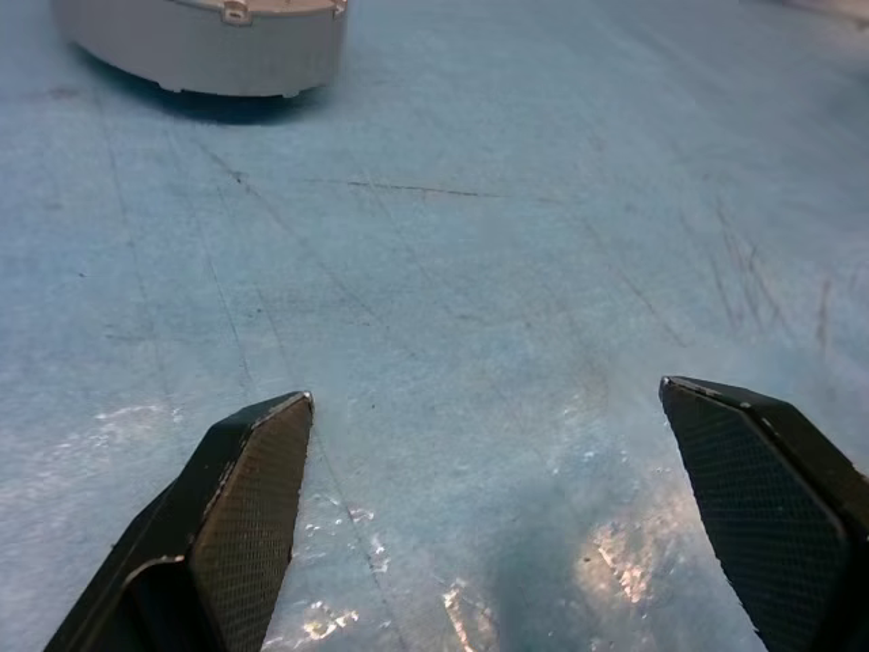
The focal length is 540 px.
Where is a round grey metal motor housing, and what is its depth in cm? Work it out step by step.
Location: (254, 48)
Endpoints: (84, 48), (341, 48)
Size in pixels = 341 - 84 = 257 px
Real size ≈ 7.3 cm
Depth = focal length * real size / size in pixels = 540 * 7.3 / 257 = 15.3 cm
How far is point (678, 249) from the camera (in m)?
0.199
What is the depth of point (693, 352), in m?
0.163
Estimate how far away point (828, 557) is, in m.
0.062
